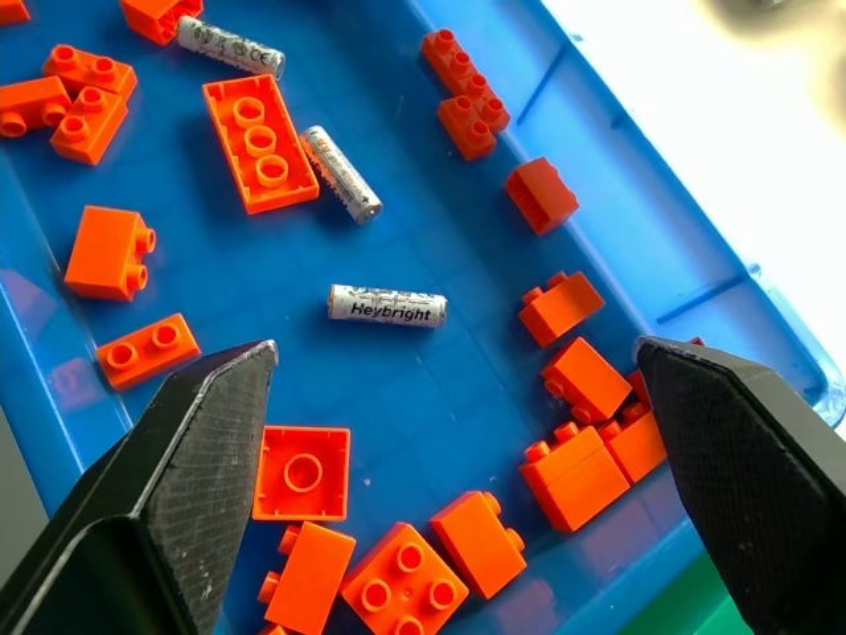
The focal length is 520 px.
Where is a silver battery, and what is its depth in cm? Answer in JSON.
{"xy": [360, 199], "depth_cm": 20.8}
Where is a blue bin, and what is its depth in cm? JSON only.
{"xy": [444, 406], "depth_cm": 19.9}
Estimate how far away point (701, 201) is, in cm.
19.6
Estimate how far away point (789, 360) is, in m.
0.19
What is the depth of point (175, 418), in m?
0.07
